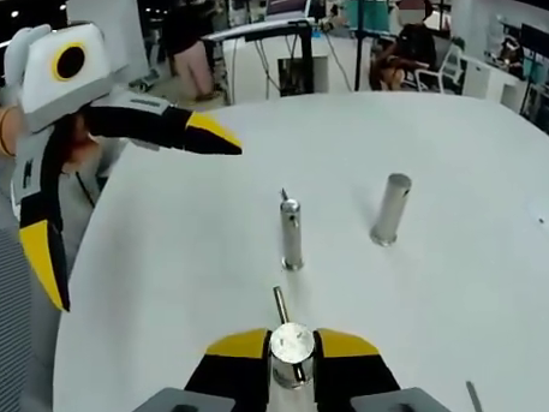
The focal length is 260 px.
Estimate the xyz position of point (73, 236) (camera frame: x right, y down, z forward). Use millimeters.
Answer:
(-253, 34, 246)

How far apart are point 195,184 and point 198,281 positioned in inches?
5.58

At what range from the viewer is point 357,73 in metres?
1.601

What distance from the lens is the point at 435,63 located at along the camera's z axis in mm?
1626

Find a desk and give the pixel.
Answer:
(263, 31)

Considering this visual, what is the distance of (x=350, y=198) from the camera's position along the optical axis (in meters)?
0.260

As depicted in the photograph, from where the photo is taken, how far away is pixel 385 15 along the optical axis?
3.929ft

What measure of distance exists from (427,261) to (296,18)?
0.574 metres

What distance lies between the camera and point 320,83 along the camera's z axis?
1942 millimetres

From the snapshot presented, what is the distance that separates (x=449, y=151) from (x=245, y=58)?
5.968 ft

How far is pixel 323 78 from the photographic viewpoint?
1906 mm

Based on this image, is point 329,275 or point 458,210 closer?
point 329,275

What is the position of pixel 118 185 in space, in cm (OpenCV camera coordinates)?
(-22.9, -3.2, 32.2)

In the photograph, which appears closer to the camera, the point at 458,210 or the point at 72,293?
the point at 72,293

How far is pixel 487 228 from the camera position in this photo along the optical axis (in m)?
0.209

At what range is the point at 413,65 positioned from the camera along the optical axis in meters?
1.665

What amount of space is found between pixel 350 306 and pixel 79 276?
264 millimetres

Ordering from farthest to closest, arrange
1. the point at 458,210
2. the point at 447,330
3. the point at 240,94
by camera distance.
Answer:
1. the point at 240,94
2. the point at 458,210
3. the point at 447,330
